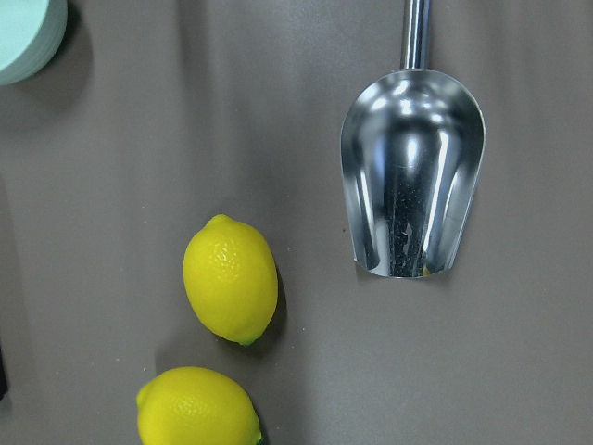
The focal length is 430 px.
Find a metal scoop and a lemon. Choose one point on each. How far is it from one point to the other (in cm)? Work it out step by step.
Metal scoop: at (412, 129), depth ≈ 29.1 cm
Lemon: at (229, 269), depth ≈ 28.2 cm
Offset across the image ≈ 15.5 cm
Depth offset = 29.1 - 28.2 = 0.9 cm
Distance = sqrt(offset across the image^2 + depth offset^2) = sqrt(15.5^2 + 0.9^2) = 15.5 cm
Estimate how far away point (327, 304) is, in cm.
33.6
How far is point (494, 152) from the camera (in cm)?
32.6
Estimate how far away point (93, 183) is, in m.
0.361
